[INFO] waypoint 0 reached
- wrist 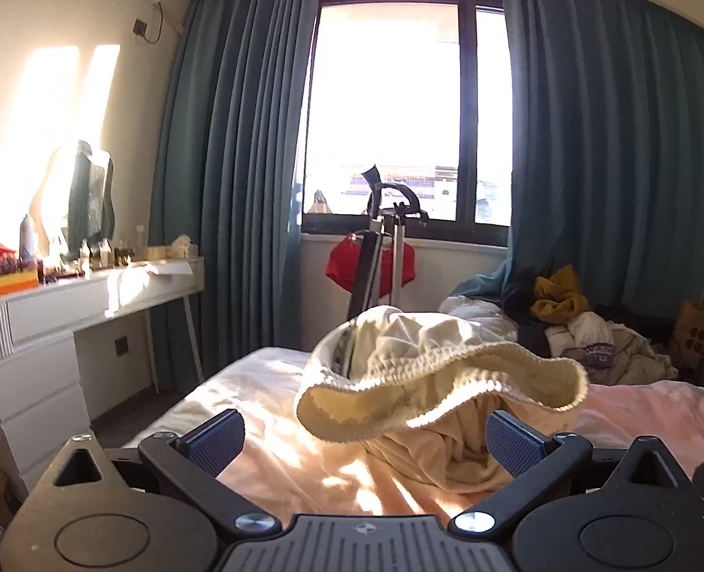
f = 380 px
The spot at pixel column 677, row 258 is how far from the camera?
5.0 feet, roughly.
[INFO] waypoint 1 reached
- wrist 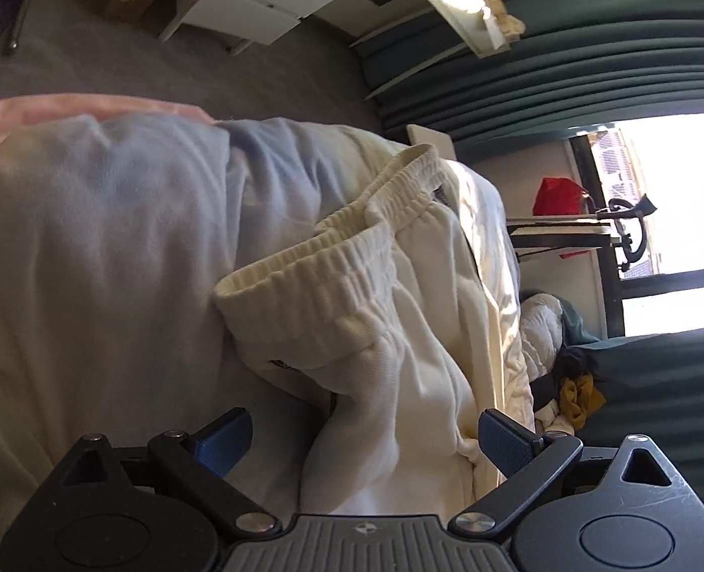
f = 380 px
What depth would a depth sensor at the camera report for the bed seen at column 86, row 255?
About 0.3 feet.
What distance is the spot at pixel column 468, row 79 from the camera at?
I'd say 5.5 feet.
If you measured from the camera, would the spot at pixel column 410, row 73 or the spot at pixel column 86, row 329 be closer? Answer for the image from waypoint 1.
The spot at pixel column 86, row 329 is in front.
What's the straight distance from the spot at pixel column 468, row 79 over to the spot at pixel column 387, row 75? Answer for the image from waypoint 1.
Somewhere around 1.4 feet.
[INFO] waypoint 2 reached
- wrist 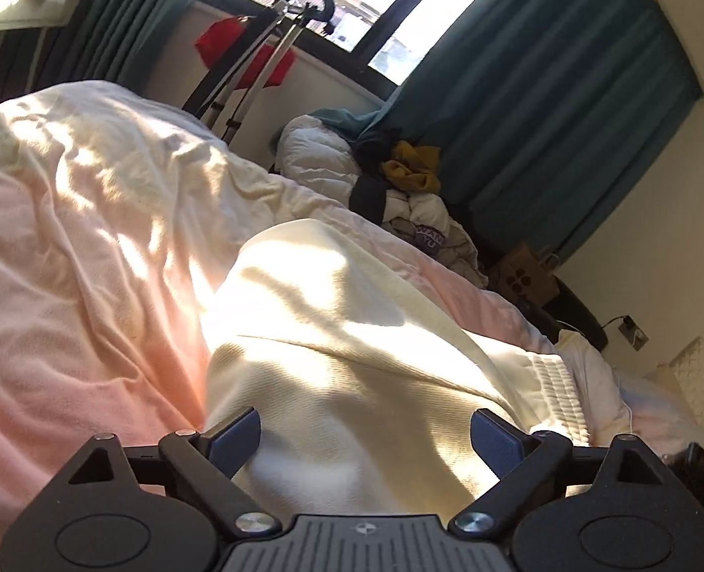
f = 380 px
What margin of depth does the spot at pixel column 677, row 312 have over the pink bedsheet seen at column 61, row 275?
Depth difference is 3.9 feet.
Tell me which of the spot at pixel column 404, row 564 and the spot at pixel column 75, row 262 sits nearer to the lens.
The spot at pixel column 404, row 564, I think.
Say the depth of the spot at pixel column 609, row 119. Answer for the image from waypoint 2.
The camera is 5.4 feet from the spot at pixel column 609, row 119.
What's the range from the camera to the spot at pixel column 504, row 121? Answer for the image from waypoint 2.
Maybe 5.4 feet.
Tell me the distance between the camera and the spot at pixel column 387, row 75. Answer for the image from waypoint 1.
6.1 feet, roughly.
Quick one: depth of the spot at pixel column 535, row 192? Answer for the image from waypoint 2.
Approximately 6.2 feet.
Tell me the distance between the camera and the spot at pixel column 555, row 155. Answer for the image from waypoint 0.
The camera is 5.1 feet from the spot at pixel column 555, row 155.
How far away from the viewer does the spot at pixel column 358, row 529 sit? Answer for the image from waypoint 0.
Approximately 0.2 feet.
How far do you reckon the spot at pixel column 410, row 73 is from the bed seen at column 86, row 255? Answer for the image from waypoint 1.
About 6.6 feet.
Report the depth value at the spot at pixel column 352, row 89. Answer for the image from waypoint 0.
About 6.6 feet.
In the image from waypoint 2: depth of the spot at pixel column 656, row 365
Somewhere near 4.5 feet.
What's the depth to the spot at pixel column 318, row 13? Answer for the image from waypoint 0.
It's about 6.3 feet away.
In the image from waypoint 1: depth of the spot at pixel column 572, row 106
The spot at pixel column 572, row 106 sits about 4.8 feet away.
